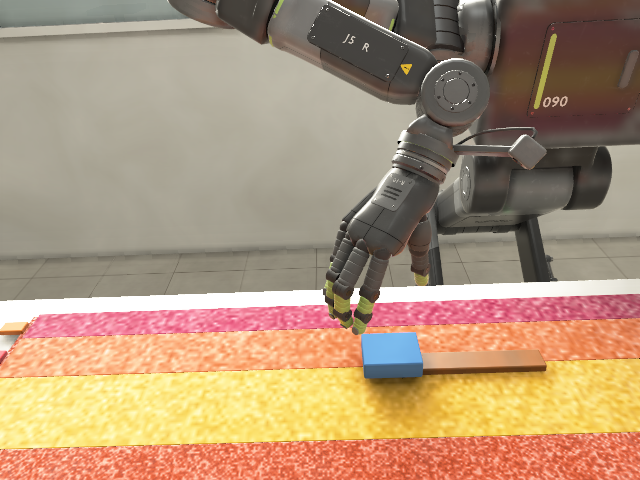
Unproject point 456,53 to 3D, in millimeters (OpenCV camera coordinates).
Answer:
(190, -260, 708)

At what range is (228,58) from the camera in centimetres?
183.1

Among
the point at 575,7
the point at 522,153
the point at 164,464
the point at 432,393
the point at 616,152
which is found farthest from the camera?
the point at 616,152

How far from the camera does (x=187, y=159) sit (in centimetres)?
203.1

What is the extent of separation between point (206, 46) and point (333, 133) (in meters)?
0.56

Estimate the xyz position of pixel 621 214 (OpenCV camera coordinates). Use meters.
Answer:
(1.276, -0.108, 2.154)

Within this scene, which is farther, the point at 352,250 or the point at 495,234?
the point at 495,234

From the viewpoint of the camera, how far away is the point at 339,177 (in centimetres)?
207.0

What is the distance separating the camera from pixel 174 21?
1740 millimetres

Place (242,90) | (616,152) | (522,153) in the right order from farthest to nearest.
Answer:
(616,152) → (242,90) → (522,153)

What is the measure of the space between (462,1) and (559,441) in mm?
571

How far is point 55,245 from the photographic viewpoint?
7.354ft

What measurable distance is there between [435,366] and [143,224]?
72.75 inches

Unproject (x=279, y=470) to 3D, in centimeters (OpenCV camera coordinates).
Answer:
(-3.9, 22.0, 48.6)

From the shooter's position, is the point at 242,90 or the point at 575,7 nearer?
the point at 575,7

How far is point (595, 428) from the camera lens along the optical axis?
0.51 m

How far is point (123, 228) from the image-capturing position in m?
2.20

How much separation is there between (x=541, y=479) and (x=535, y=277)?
0.84m

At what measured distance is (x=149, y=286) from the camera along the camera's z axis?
2.06 metres

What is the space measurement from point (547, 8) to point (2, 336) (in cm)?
84.8

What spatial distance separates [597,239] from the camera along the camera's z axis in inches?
86.79

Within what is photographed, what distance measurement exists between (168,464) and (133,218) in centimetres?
182.2
